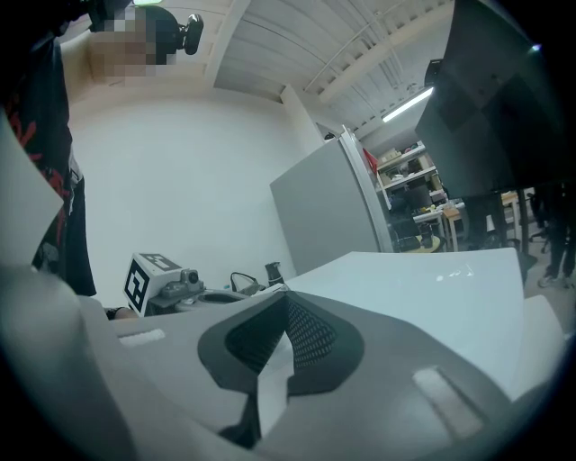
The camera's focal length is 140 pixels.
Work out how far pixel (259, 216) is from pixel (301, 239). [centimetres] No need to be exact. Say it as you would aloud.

thirty-four centimetres

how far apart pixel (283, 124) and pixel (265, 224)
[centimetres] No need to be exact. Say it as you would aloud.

one hundred eighteen centimetres

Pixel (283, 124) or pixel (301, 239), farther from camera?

pixel (283, 124)

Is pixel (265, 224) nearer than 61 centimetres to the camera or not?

nope

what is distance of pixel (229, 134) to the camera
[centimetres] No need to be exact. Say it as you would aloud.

ninety-two centimetres

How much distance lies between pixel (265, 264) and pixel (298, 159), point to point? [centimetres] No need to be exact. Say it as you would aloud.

one hundred two centimetres

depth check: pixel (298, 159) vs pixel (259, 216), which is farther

pixel (298, 159)

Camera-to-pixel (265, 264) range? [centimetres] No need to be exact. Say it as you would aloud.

eighty-four centimetres

